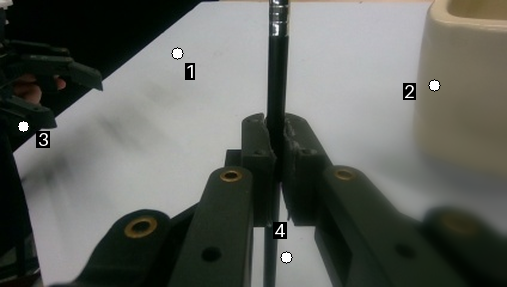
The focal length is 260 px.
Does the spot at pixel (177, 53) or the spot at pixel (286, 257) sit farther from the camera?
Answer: the spot at pixel (177, 53)
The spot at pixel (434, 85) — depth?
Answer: 5.7 in
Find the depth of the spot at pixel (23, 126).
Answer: 12.7 in
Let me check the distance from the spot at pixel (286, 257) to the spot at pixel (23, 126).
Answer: 14.0 in
